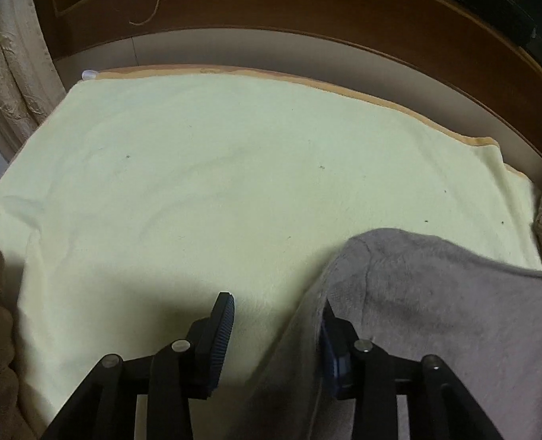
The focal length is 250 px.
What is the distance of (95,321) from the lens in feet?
0.353

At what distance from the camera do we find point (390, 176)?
0.173 meters

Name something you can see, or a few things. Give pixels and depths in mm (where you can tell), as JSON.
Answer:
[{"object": "cream curtain", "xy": [10, 85]}, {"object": "soft grey garment", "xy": [455, 323], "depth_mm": 108}, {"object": "pale yellow blanket", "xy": [197, 204], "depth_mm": 151}]

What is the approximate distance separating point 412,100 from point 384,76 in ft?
0.148

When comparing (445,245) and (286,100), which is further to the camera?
(286,100)

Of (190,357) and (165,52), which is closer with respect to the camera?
(190,357)

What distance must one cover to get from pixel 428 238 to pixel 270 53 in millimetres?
256

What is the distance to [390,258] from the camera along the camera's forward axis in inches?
5.10

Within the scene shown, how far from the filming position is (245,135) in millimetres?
186

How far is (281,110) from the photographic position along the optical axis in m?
0.207

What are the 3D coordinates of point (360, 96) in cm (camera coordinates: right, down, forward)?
(9.7, -13.6, 23.0)

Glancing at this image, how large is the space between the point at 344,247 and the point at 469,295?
0.329ft

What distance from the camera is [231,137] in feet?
0.606

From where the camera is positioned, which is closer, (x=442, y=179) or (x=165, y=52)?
(x=442, y=179)

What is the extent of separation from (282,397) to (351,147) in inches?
7.10

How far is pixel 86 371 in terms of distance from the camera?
0.090m

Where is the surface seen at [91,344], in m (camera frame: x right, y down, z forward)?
(-0.105, 0.071, 0.100)

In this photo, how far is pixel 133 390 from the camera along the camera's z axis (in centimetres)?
6.0
